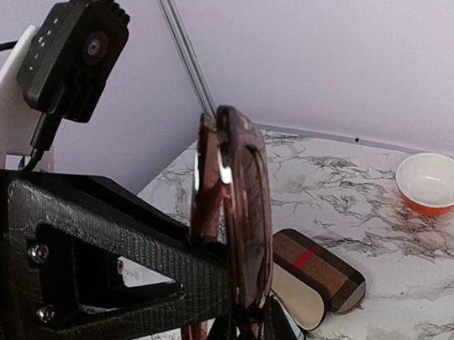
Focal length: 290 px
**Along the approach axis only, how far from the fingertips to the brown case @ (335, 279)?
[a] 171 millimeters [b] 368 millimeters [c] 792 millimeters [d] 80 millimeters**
[a] 171 millimeters

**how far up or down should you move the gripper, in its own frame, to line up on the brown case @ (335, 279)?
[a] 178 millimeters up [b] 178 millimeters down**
[b] 178 millimeters down

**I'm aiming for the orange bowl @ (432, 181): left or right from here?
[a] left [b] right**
[b] right

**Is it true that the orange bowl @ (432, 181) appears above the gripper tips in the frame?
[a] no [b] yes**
[b] yes

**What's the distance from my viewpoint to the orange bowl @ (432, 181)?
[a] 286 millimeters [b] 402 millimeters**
[b] 402 millimeters

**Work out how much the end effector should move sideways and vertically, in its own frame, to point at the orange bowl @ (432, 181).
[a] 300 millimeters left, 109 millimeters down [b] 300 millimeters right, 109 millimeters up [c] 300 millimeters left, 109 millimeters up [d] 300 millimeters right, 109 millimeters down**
[d] 300 millimeters right, 109 millimeters down

